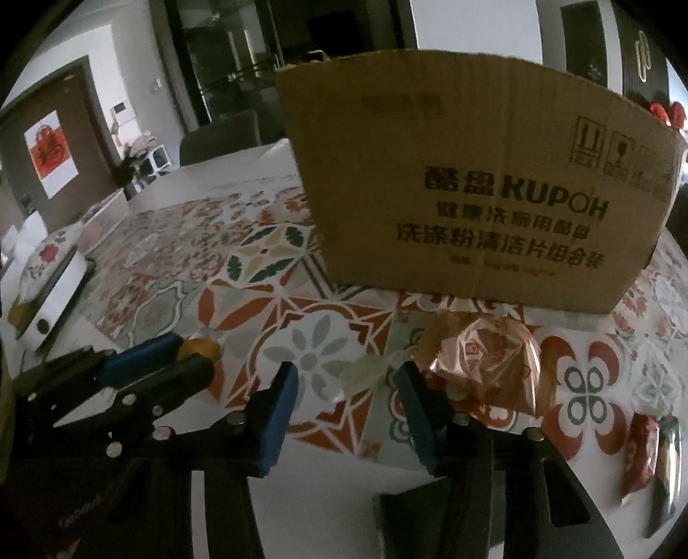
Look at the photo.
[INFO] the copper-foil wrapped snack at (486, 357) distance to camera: 10.6 cm
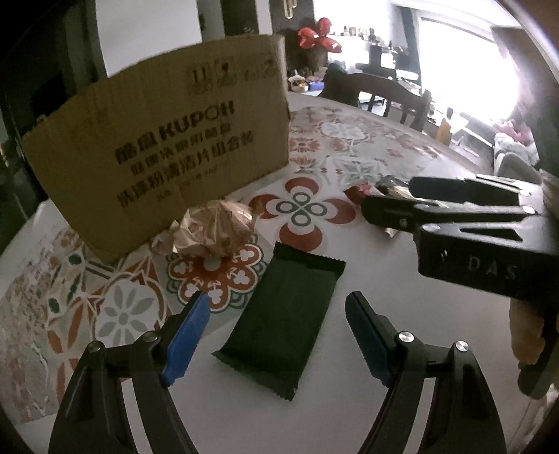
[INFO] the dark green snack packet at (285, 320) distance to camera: 11.8 cm
